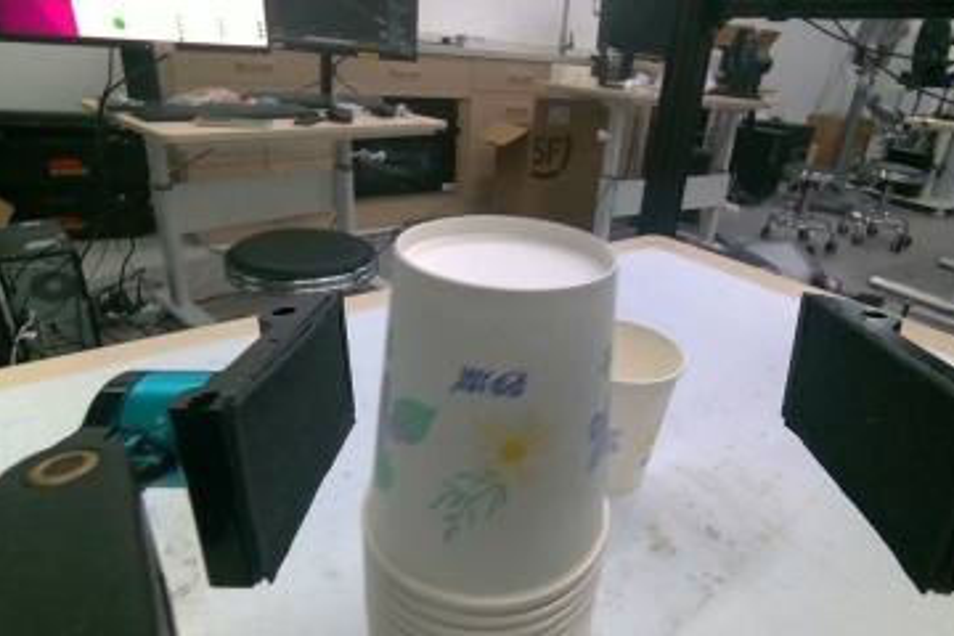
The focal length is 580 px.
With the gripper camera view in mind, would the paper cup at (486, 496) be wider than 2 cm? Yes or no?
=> yes
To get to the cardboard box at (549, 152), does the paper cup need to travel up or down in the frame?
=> up
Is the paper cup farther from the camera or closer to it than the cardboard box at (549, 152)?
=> closer
